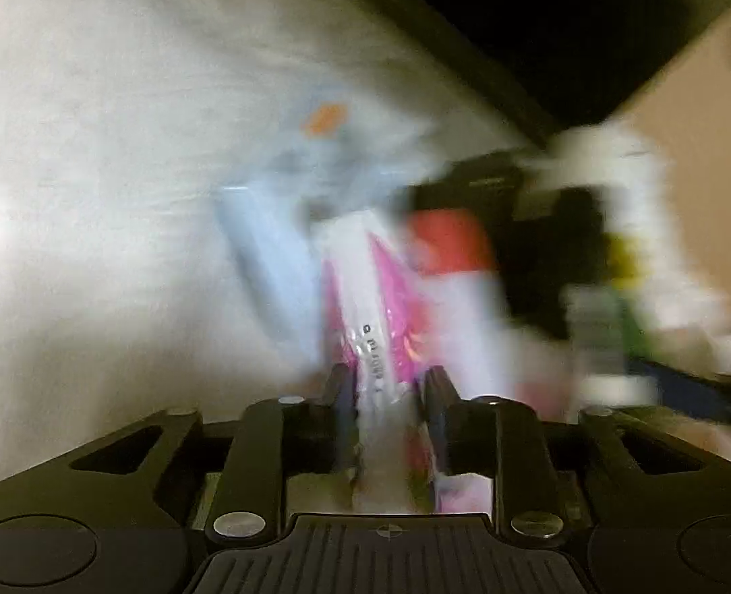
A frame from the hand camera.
Depth of the spot at pixel column 467, row 195 minus depth of the spot at pixel column 108, row 151, in centimetres?
~11.2 centimeters

How far does the pale blue tissue packet at column 278, row 210 lie from the point of view of this shot, in centimetres?
~17.4 centimeters

Please determine how far apart the pale blue tissue packet at column 278, row 210 and the spot at pixel column 1, row 344 are. In centimetres, please.
~10.4 centimeters

Tell me if the spot at pixel column 304, row 97 is beyond 40 centimeters from the camera. Yes or no?
No

Estimate the distance between the camera and the pink Kleenex tissue pack at column 376, row 324. In centimetres, please.
~15.1 centimeters

In this picture, how far from the camera is the white cloth at column 49, row 115, in centimetres?
~12.1 centimeters

If you measured straight from the white cloth at column 49, row 115 to the pink Kleenex tissue pack at column 376, row 324 with a ruler, what would you get, in centimetres?
~11.9 centimeters

Checking: how far is the spot at pixel column 342, row 390 from the spot at pixel column 52, row 275, in centimetres?
~8.2 centimeters

